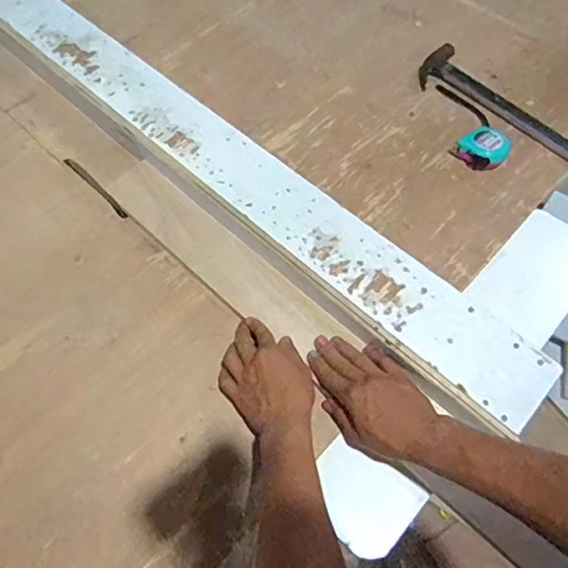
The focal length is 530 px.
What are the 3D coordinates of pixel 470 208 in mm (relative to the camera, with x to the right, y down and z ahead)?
(277, -114, 800)

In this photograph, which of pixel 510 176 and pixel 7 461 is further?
pixel 510 176

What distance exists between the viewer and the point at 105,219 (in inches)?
30.51

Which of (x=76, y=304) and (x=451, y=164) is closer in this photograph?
(x=76, y=304)

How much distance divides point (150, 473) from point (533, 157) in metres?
0.73

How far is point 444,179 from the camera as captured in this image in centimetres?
81.9

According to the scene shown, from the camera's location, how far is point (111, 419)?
65.7 cm

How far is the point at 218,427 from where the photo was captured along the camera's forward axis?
0.65m

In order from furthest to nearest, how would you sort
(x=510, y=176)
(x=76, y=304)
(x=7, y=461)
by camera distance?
1. (x=510, y=176)
2. (x=76, y=304)
3. (x=7, y=461)

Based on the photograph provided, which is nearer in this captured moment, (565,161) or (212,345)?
(212,345)

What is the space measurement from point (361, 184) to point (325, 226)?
107 mm

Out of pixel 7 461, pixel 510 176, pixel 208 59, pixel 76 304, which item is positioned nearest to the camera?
pixel 7 461

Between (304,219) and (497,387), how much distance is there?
1.079ft

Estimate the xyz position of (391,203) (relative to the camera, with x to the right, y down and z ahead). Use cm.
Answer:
(15.9, -12.1, 79.4)

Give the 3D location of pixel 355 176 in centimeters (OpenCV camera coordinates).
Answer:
(11.0, -16.9, 81.8)

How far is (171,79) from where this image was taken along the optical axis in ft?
2.93

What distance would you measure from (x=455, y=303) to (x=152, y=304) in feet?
1.33

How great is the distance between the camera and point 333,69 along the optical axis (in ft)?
3.02

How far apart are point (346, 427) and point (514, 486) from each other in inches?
7.80

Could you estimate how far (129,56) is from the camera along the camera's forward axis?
2.952ft

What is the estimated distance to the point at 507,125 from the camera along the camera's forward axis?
0.86 meters

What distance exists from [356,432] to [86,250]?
0.45 m

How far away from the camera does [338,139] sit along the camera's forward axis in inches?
33.37
